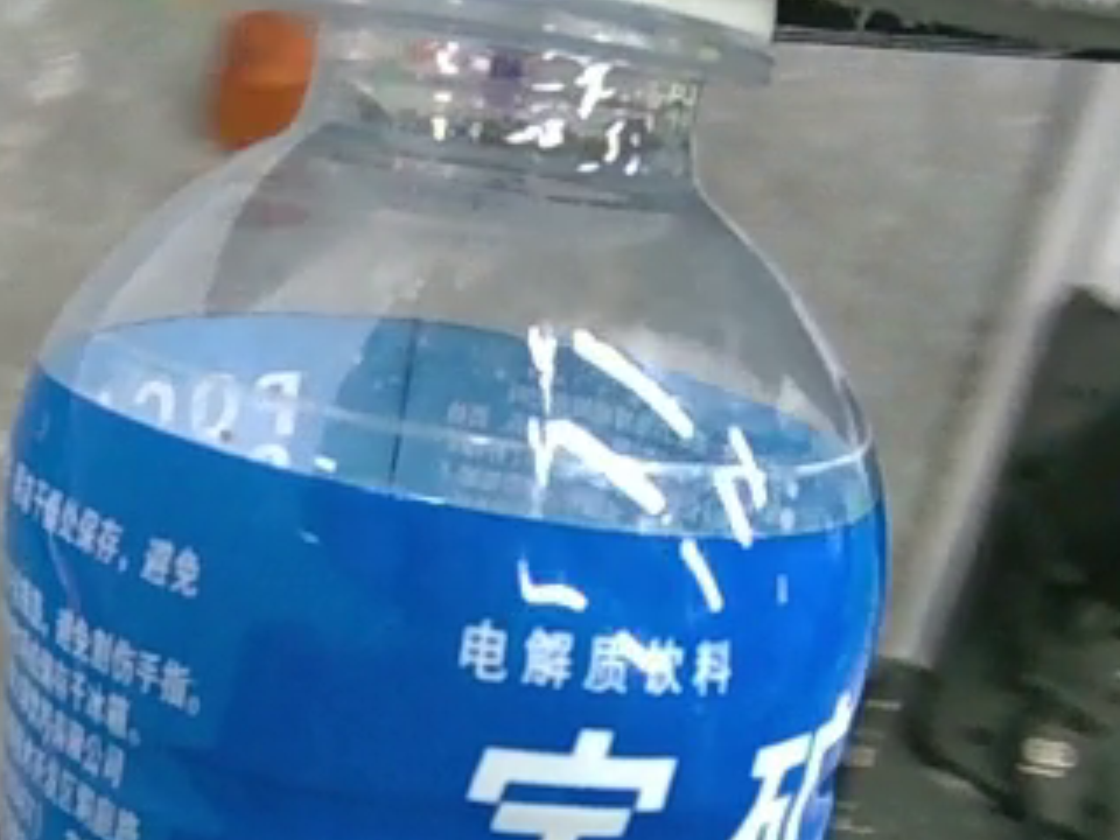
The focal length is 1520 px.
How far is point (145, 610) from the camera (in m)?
0.078
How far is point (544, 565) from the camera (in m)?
0.076
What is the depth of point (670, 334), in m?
0.085
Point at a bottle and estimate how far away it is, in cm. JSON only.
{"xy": [446, 505], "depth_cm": 7.6}
